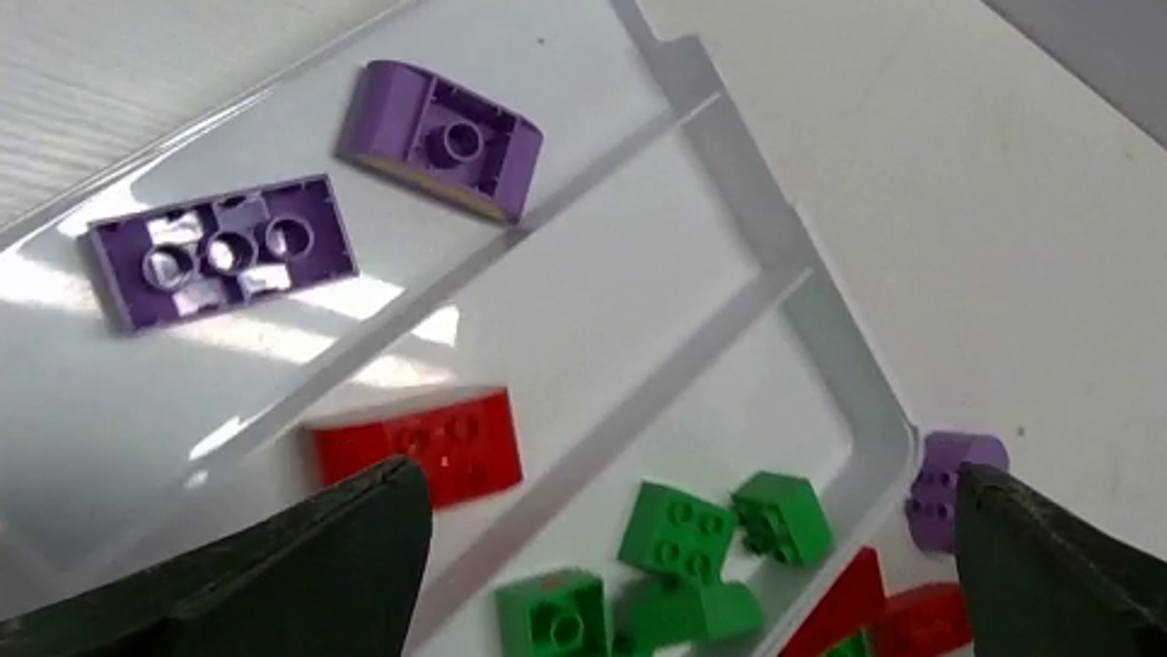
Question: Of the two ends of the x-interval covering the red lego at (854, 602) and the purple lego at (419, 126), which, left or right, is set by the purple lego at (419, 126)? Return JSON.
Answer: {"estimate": "left"}

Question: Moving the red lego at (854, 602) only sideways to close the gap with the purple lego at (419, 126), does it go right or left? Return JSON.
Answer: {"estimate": "left"}

